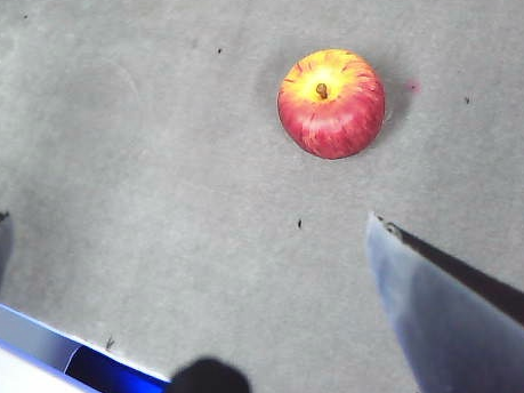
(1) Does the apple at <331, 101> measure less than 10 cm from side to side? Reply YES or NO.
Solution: YES
